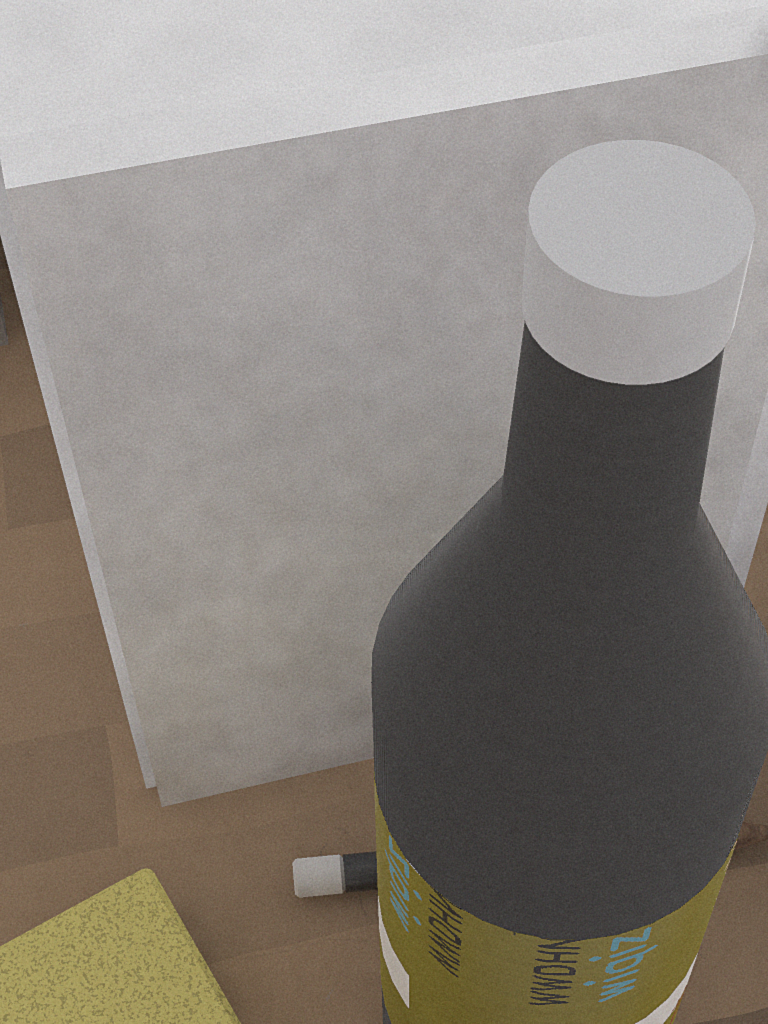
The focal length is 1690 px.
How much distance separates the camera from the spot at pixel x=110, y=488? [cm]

Roughly 38.5 centimetres

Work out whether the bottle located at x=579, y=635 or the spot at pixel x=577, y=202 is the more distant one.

The bottle located at x=579, y=635

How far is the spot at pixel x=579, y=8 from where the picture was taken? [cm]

Roughly 34.1 centimetres

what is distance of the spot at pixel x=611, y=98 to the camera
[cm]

Roughly 33.0 centimetres

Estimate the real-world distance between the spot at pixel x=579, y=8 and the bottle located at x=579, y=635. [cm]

Roughly 14.0 centimetres

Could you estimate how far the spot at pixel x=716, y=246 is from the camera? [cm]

Roughly 22.1 centimetres

